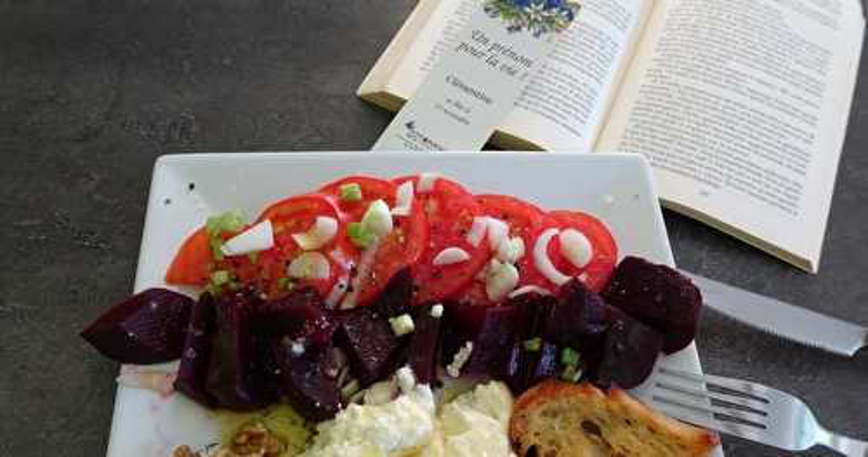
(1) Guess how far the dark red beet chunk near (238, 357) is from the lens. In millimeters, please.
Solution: 509 millimeters
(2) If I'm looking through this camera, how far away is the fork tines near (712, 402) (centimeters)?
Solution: 53.7 centimeters
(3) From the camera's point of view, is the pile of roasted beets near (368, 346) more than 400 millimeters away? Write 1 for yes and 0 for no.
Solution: 1
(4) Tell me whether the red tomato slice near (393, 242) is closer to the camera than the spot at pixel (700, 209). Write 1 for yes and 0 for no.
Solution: 1
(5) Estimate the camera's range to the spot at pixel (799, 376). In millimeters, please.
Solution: 604 millimeters
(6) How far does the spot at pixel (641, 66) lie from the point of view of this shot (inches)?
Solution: 27.6 inches
